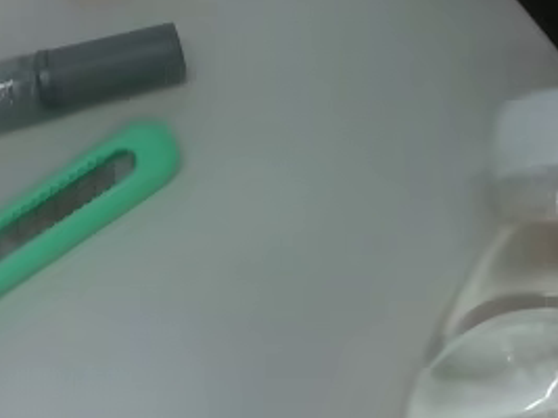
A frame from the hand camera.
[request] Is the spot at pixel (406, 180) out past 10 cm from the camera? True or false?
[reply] True.
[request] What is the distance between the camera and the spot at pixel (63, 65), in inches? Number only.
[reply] 11.2
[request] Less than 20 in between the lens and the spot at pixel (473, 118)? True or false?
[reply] True.
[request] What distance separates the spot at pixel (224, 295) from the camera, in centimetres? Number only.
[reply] 27.8
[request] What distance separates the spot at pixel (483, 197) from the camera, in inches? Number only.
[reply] 11.1
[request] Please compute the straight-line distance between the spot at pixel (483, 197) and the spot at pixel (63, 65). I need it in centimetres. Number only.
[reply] 9.9
